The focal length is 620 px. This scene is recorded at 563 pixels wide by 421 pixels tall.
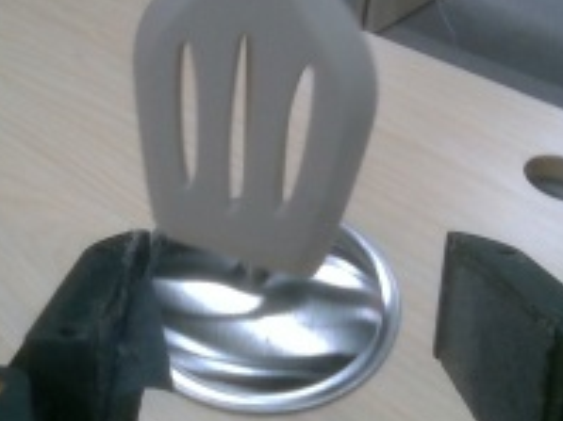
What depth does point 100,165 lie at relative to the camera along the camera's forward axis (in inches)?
15.63

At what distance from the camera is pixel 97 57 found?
1.624ft

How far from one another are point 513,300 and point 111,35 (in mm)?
503

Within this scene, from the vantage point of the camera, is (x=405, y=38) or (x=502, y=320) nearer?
(x=502, y=320)

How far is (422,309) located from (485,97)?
0.229 meters

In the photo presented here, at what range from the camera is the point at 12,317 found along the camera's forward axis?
0.999 feet

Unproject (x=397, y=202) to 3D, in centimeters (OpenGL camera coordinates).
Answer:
(7.2, 0.5, -39.3)

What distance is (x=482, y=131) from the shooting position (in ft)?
1.502

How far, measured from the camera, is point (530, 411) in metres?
0.078

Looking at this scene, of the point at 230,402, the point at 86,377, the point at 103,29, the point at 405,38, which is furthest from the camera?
the point at 405,38

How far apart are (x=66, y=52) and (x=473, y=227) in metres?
0.346

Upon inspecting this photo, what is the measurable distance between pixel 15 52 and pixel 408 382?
402 mm

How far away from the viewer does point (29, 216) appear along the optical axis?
35.9 centimetres

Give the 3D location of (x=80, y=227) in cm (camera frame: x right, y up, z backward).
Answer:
(-11.8, -1.0, -35.5)

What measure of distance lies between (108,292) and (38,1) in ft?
1.850

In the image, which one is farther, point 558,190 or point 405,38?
point 405,38

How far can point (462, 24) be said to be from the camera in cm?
209.3

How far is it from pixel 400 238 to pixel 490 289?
28.3 cm

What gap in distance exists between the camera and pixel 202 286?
324mm

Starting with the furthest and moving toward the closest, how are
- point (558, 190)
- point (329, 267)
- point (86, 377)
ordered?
point (558, 190)
point (329, 267)
point (86, 377)

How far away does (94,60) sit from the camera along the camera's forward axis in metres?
0.492

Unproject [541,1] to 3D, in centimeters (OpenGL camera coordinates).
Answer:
(90.8, 73.3, -224.4)

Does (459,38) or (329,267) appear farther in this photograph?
(459,38)
